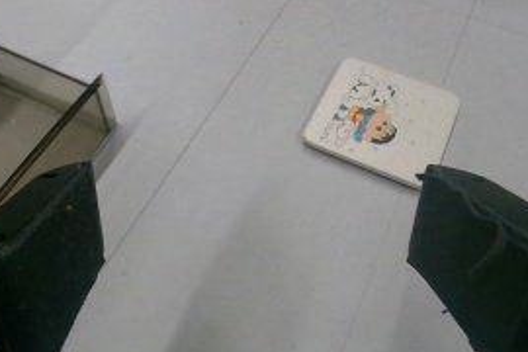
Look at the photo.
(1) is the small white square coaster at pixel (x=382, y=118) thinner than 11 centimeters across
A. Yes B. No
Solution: A
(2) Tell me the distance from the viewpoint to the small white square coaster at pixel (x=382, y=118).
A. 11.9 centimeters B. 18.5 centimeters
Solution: B
